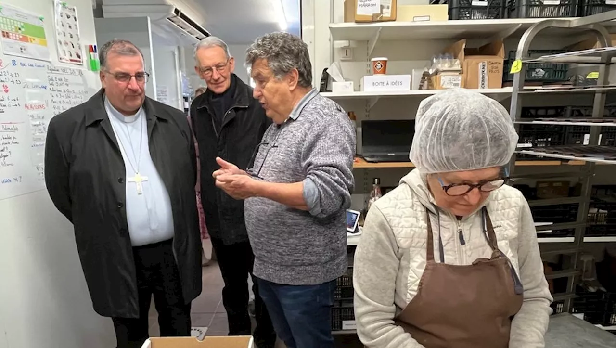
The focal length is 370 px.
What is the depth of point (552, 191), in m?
2.172
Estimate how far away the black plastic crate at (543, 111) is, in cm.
211.9
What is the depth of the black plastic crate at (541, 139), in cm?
203.3
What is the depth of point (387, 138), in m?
2.213
